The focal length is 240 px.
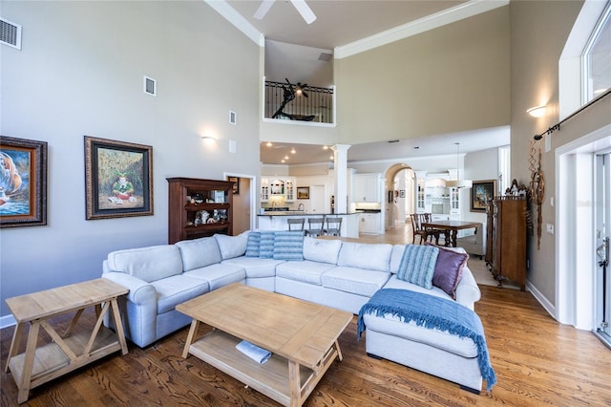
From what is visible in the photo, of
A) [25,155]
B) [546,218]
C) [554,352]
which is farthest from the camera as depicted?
[546,218]

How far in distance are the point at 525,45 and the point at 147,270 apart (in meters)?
6.25

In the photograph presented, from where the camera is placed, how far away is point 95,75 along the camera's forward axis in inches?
128

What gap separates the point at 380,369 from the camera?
6.53ft

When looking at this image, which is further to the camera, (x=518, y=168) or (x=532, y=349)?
(x=518, y=168)

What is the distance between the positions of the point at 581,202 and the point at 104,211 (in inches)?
227

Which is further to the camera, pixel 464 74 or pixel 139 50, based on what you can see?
pixel 464 74

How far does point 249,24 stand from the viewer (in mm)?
5617

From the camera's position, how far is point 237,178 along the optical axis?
241 inches

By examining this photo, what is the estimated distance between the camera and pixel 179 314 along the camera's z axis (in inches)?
99.1

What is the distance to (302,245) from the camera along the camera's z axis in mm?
3725

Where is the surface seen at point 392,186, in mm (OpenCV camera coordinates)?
(4135, -791, 11570)

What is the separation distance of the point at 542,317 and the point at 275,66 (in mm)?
8186

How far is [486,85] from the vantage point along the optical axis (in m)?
4.87

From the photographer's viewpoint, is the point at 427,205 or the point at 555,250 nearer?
the point at 555,250

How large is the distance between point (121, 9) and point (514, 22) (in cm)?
649

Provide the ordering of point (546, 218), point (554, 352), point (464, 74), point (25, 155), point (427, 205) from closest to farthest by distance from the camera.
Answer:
point (554, 352)
point (25, 155)
point (546, 218)
point (464, 74)
point (427, 205)

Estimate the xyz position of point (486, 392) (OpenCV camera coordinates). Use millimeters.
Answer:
(1295, 1350, 1750)

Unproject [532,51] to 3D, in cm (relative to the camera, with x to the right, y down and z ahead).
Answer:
(334, -224, 360)

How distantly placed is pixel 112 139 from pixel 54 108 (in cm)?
62

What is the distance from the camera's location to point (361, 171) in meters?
9.56

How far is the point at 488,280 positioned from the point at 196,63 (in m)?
6.53

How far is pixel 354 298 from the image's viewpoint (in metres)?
2.83
